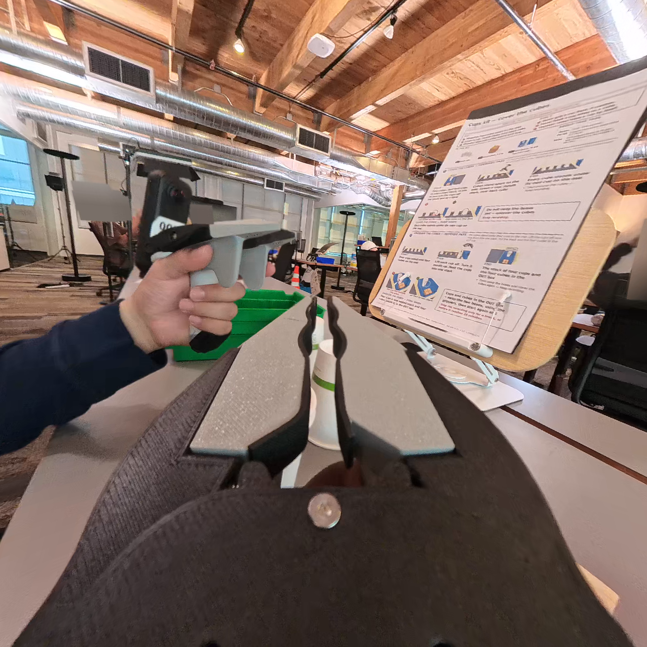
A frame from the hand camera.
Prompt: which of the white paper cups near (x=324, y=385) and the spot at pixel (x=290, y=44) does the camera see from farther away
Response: spot at pixel (x=290, y=44)

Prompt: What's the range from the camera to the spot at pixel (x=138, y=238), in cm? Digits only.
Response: 30.6

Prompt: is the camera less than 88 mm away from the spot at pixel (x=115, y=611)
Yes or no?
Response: Yes

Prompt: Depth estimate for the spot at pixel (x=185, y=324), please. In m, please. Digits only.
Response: 0.294

